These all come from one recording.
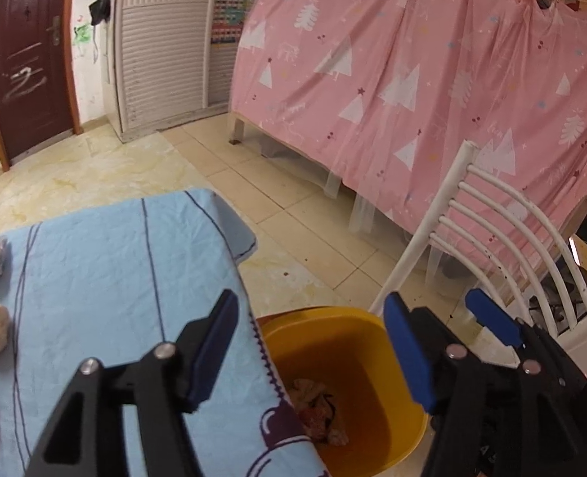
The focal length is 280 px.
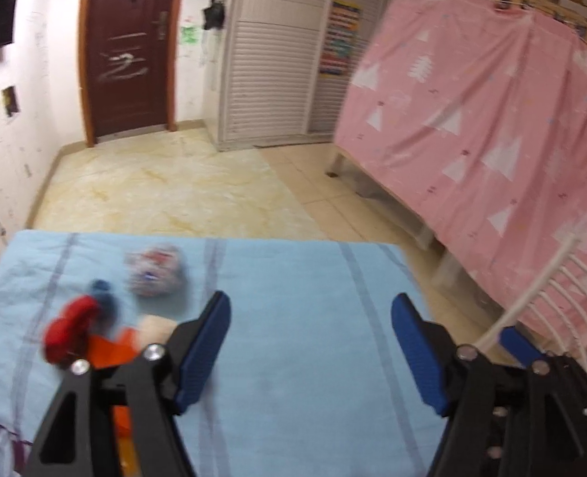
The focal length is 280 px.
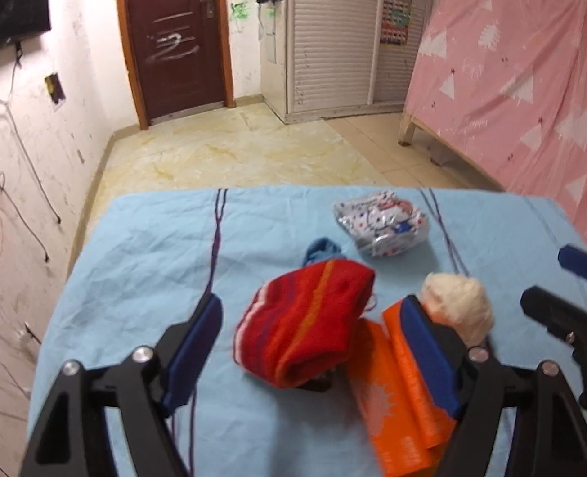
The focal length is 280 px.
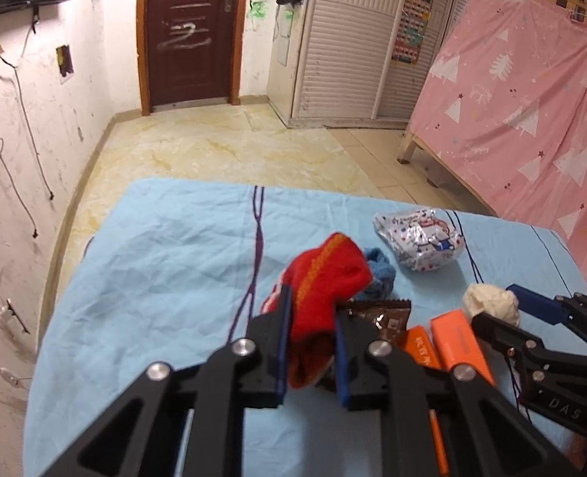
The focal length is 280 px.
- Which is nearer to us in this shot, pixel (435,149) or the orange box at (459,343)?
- Should be the orange box at (459,343).
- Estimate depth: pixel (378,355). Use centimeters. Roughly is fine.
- It's roughly 7cm from the lens.
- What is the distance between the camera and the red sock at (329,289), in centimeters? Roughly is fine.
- Depth: 11cm.
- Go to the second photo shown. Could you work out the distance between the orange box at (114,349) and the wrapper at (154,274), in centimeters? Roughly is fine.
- That's roughly 8cm.
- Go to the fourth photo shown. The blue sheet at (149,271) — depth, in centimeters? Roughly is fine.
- 18cm from the camera.
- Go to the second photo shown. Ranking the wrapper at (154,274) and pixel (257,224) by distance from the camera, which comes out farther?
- Farther: pixel (257,224)
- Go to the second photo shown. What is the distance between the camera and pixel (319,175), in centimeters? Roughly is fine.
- The camera is 202cm from pixel (319,175).
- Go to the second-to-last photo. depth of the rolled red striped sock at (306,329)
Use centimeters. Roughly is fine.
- 13cm or so.
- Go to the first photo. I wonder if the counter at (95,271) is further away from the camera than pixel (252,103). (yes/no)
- No
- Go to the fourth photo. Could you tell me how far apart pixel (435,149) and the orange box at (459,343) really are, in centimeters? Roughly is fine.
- Approximately 172cm.
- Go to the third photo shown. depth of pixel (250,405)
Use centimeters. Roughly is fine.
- Around 14cm.
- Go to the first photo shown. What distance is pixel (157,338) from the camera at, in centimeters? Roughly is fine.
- It's about 19cm away.
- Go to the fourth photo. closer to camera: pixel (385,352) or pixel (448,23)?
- Pixel (385,352), it seems.
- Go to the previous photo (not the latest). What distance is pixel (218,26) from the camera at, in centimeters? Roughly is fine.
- Depth: 175cm.
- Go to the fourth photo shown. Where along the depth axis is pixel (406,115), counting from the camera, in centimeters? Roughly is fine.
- Approximately 230cm.
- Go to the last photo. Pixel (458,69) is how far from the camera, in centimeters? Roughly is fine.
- Around 122cm.
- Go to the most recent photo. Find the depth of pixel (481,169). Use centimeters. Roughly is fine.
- I'd say 125cm.
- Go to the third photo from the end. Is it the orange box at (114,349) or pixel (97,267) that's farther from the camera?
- That would be pixel (97,267).
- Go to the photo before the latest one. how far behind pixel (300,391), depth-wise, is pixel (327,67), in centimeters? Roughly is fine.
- 163cm.
